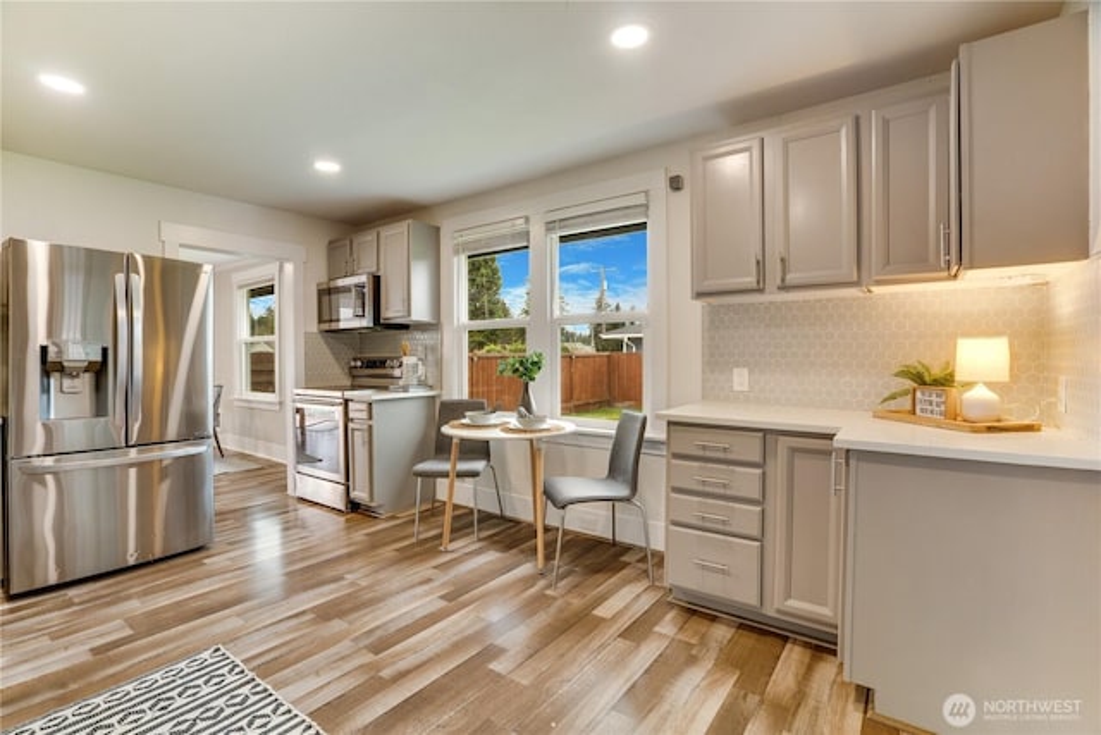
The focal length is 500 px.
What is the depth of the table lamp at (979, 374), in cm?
188.0
